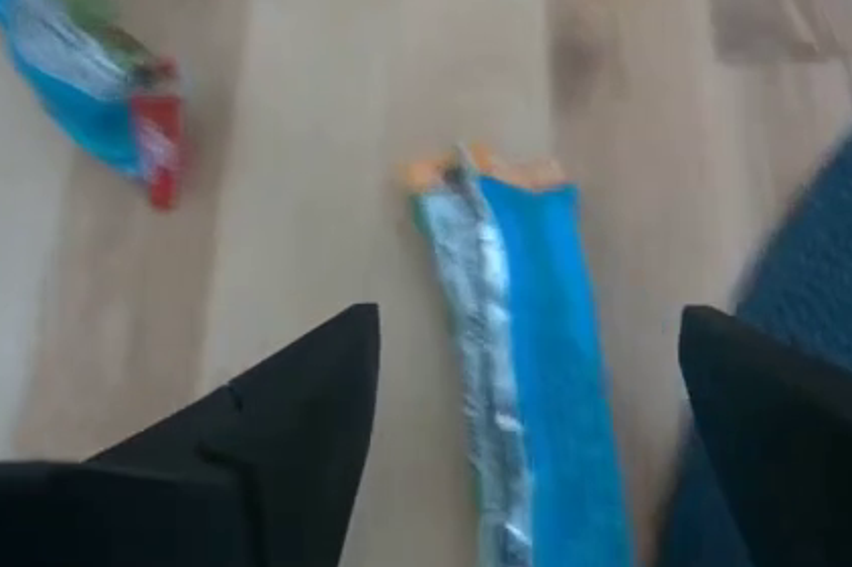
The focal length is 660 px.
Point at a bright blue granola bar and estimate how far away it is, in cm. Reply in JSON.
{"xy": [525, 353], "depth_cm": 13.7}
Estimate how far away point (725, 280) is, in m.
0.16
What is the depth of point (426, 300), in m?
0.16
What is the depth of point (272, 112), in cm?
18.6
